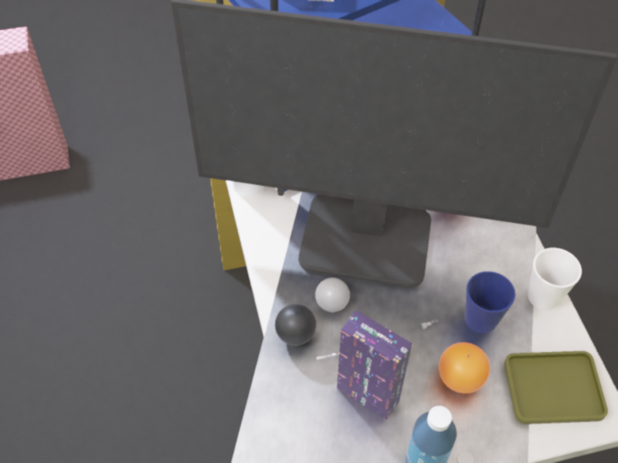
> Give me the range from the camera to the bottle seen at x=432, y=437. Give it in meters. Just the number.
1.09
> Need the closer of the box seen at x=372, y=364 and pixel x=83, y=170 to the camera.
box seen at x=372, y=364
> camera-to-pixel x=413, y=13 minus camera-to-pixel x=371, y=418? Give it in meters. Just the number.
0.29
> Please estimate how far the tray seen at x=555, y=387 lies from the bottle seen at x=432, y=437. Give it in meters. Just the number.
0.29
> Using depth, how far is the cup seen at x=488, y=298 from pixel x=421, y=202? Give it in meters. Just the number.
0.19
